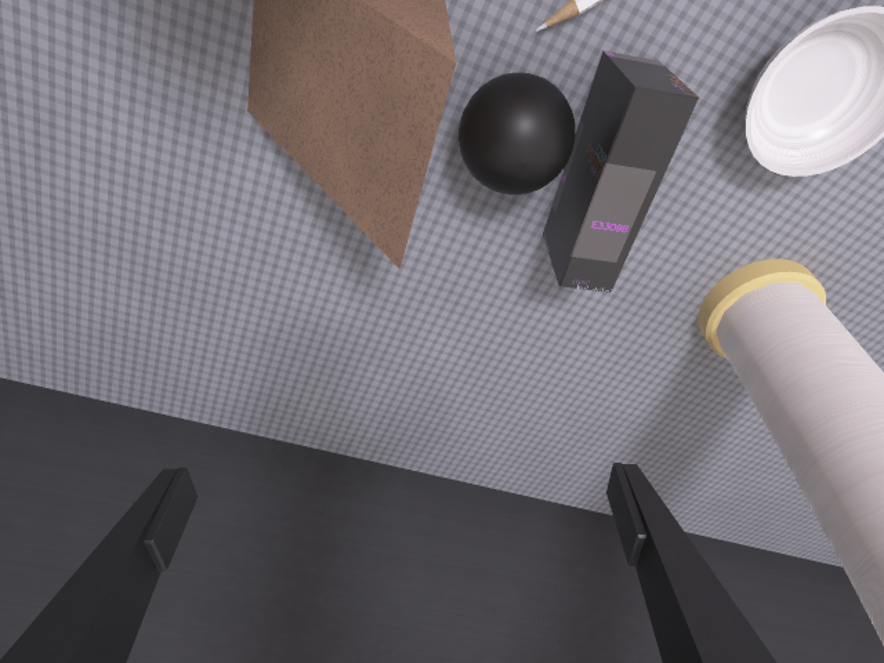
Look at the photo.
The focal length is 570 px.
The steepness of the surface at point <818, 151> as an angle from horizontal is 54°.
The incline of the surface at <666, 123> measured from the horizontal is 0°.
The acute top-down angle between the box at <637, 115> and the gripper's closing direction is 80°.
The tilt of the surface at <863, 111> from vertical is 43°.
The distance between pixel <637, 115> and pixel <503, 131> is 69 mm.
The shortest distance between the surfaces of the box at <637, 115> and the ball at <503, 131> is 12 mm.
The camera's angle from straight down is 41°.
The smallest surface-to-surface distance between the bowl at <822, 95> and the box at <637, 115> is 49 mm.
